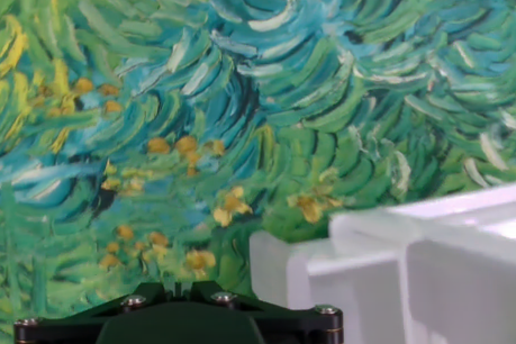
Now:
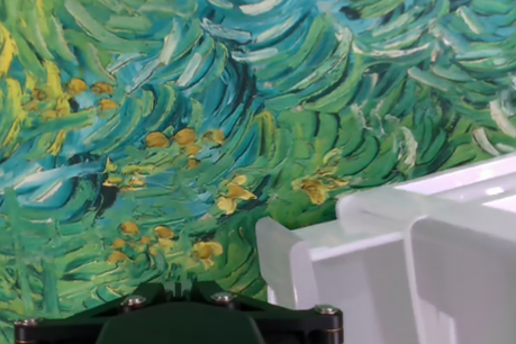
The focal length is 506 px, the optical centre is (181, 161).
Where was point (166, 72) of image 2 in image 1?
[173, 79]
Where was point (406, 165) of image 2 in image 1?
[399, 190]
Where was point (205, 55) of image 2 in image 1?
[211, 66]
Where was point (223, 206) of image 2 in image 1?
[218, 217]
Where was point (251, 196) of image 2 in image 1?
[247, 209]
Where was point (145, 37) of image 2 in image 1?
[155, 44]
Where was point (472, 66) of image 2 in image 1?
[466, 98]
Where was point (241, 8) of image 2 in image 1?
[249, 23]
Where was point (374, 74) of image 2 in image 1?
[373, 98]
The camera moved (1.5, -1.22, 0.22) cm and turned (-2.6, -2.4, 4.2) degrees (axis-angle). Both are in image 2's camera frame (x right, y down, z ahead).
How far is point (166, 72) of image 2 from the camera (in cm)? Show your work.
Same point in image 1: (173, 79)
Lens distortion: small
With the camera's turn undone = (173, 79) rotated by (2.6, 2.4, -4.2) degrees = (187, 55)
Disparity in x = 187 - 166 = 21 px
Pixels from centre = 187 - 181 = 6 px
Depth = (focal length × move right - pixels from centre × move ahead) / disparity = (506 × 1.5 - 6 × 0.22) / 21 = (759 - 1.32) / 21 = 757.68 / 21 = 36.1 cm
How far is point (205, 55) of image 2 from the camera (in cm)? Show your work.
Same point in image 1: (211, 66)
Lens distortion: small
With the camera's turn undone = (211, 66) rotated by (2.6, 2.4, -4.2) degrees = (225, 39)
Disparity in x = 225 - 205 = 20 px
Pixels from centre = 225 - 181 = 44 px
Depth = (focal length × move right - pixels from centre × move ahead) / disparity = (506 × 1.5 - 44 × 0.22) / 20 = (759 - 9.68) / 20 = 749.32 / 20 = 37.5 cm
